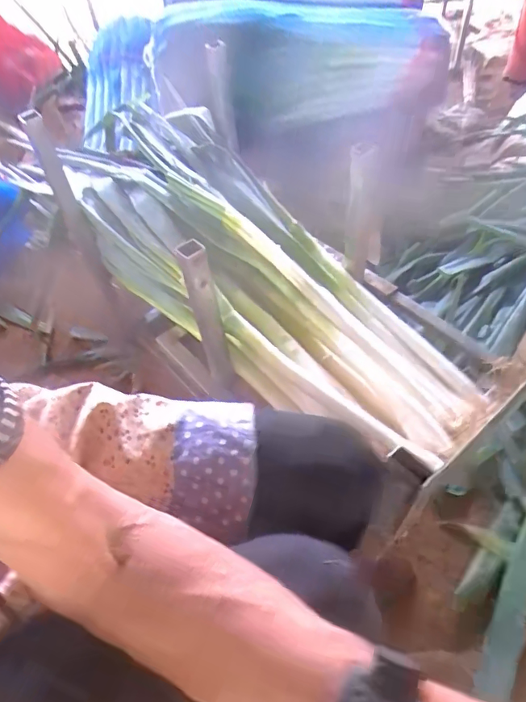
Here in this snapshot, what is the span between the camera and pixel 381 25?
1.112 m

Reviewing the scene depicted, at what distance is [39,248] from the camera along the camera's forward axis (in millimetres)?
1240

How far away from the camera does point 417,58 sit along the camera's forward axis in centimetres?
118.1

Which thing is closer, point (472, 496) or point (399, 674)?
point (399, 674)

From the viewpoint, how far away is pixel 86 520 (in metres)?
0.264

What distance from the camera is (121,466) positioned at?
0.356 meters

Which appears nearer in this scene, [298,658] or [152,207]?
[298,658]

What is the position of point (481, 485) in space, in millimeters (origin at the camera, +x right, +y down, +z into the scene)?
(337, 208, 745)

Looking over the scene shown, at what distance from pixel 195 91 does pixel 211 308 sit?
604 millimetres

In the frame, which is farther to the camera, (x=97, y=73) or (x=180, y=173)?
(x=97, y=73)

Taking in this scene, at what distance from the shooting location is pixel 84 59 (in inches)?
71.32

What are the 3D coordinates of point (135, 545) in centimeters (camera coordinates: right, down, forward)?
(-7.2, 10.9, 27.1)

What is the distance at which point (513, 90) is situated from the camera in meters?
1.796

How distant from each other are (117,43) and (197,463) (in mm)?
1550

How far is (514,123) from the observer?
1.031 meters

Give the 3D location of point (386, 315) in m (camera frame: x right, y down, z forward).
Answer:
(0.190, -0.054, 0.739)

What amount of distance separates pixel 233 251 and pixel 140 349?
38.7 cm

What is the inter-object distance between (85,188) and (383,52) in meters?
0.770

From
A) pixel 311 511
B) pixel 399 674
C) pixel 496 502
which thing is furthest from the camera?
pixel 496 502

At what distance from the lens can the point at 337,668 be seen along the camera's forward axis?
0.225m

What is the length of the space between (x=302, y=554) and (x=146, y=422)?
155 mm

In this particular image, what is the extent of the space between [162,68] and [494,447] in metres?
1.004

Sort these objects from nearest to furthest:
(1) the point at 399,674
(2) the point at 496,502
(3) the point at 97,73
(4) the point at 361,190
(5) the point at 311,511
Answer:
(1) the point at 399,674 → (5) the point at 311,511 → (2) the point at 496,502 → (4) the point at 361,190 → (3) the point at 97,73
